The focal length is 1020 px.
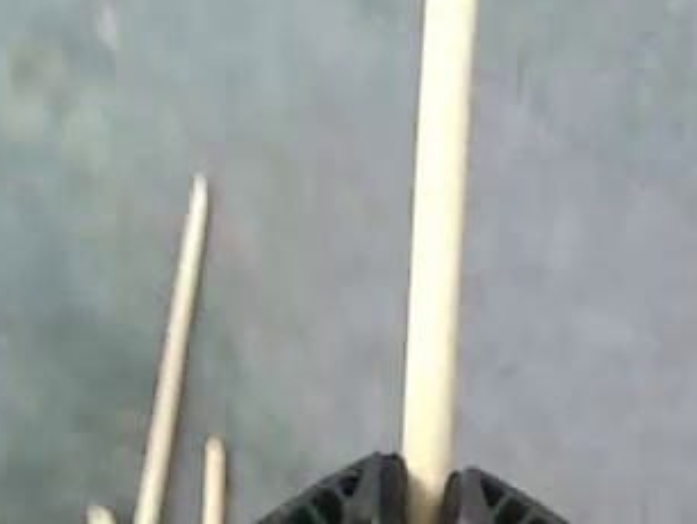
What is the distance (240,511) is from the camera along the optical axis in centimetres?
35.1

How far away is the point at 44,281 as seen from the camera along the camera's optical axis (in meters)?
0.387

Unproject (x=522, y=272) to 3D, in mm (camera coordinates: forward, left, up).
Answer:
(384, -65, -4)

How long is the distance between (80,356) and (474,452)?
141 mm

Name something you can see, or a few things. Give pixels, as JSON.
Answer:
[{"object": "thin pale wooden chopstick", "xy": [438, 165]}]

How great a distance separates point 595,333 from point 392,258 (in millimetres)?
81

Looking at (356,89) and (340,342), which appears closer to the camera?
(340,342)

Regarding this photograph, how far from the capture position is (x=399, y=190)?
0.400 m

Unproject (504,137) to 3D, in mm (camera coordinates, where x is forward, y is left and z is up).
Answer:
(408, -62, 50)

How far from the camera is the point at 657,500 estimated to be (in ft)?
1.138

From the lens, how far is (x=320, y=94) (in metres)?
0.417

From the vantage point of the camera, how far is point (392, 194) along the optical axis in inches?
15.70

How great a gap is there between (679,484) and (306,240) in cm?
16.4

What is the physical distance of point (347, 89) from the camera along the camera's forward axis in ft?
1.372

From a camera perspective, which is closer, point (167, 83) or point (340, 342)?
point (340, 342)

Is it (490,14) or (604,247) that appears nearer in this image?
(604,247)

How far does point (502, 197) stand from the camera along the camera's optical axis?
1.305 feet
